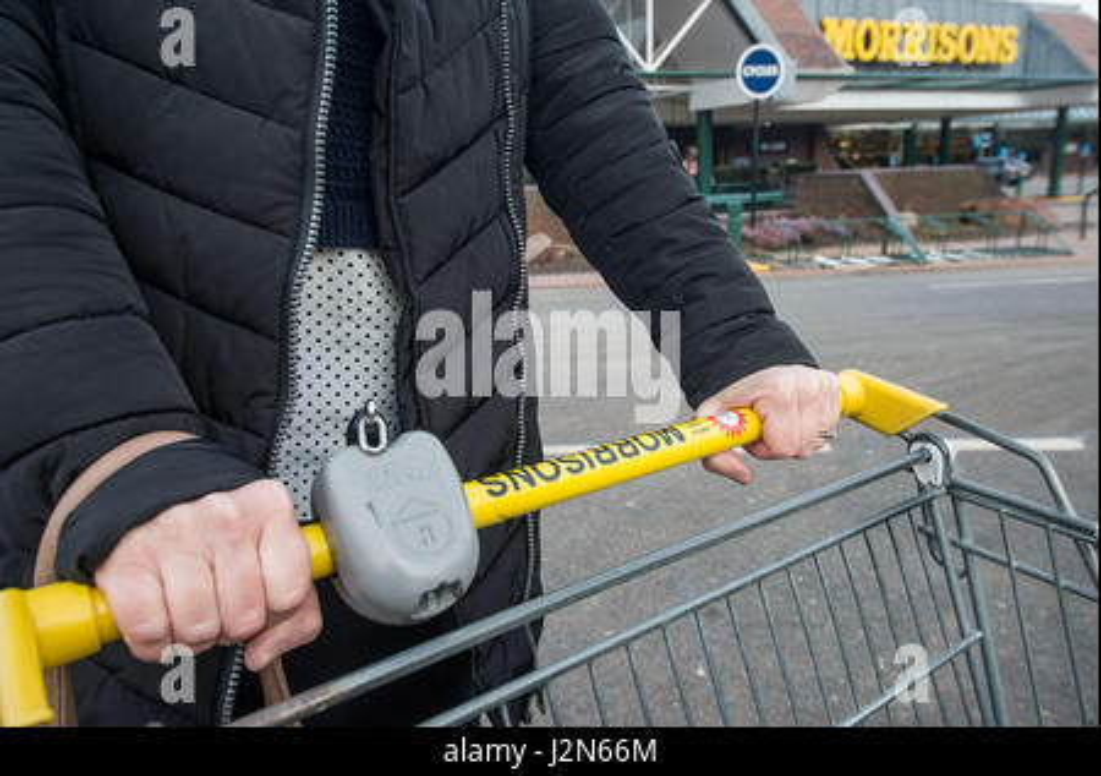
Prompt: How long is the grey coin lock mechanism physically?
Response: 0.110 meters.

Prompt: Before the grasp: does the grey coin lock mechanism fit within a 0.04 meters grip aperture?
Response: Nope.

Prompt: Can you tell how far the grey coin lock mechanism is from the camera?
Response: 0.545 meters.

